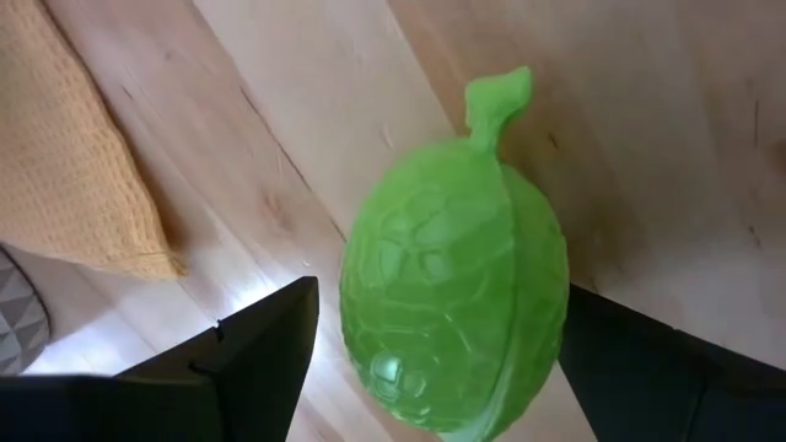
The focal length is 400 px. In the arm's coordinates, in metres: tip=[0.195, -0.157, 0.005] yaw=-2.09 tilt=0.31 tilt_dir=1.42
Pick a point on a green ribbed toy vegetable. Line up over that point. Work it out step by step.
Green ribbed toy vegetable: at (455, 274)
Where the gripper would land: (432, 291)
Error right in the image ≈ 0.010 m
Error up in the image ≈ 0.027 m
Image right, in the arm's axes = (cos(yaw), sin(yaw)) = (cos(-2.09), sin(-2.09)) = (-0.496, -0.868)
Image up, in the arm's axes = (-sin(yaw), cos(yaw)) = (0.868, -0.496)
Move = error right × image right + error up × image up = 0.010 × (-0.496, -0.868) + 0.027 × (0.868, -0.496) = (0.018, -0.022) m
Goal = tip + move = (0.195, -0.157) + (0.018, -0.022) = (0.213, -0.179) m
Length of the move = √(0.018² + (-0.022)²) = 0.028 m
Lined up already (within 0.02 m)? 0.028 ≥ 0.02, so no
